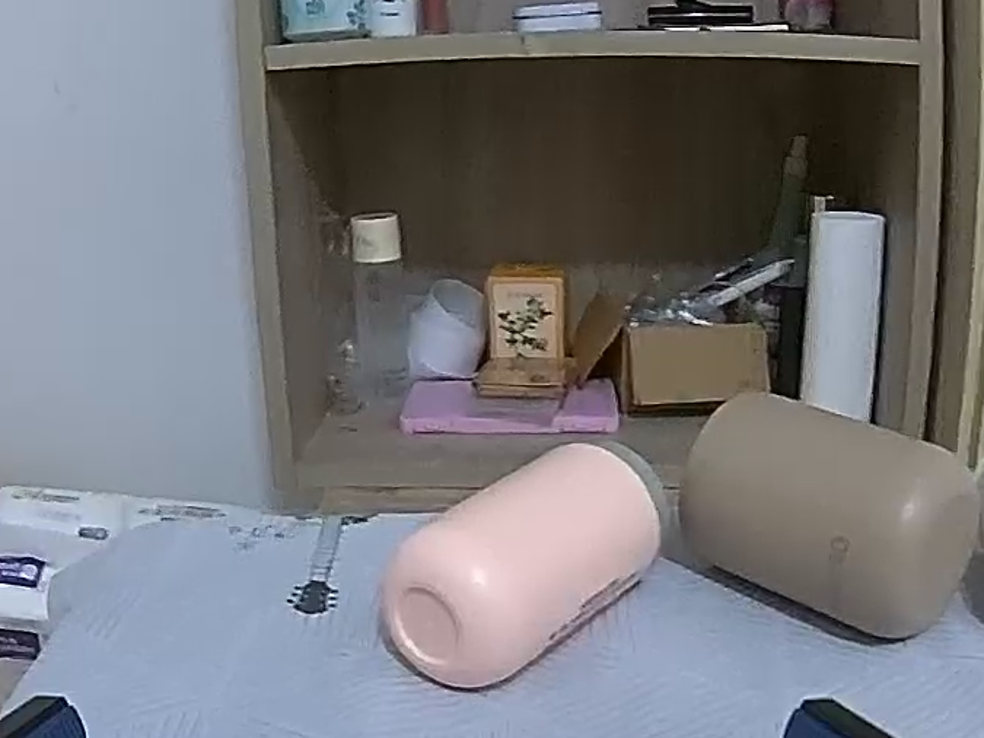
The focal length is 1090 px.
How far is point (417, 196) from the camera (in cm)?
100.1
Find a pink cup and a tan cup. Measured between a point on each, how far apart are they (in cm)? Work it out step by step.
Pink cup: pixel (519, 559), depth ≈ 36.2 cm
Tan cup: pixel (831, 515), depth ≈ 37.6 cm
Offset in the image plane ≈ 11.7 cm
Depth offset = 37.6 − 36.2 = 1.4 cm
Total distance = √(offset in the image plane² + depth offset²) = √(11.7² + 1.4²) = 11.8 cm
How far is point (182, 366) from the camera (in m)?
1.173
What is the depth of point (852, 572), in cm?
37.0
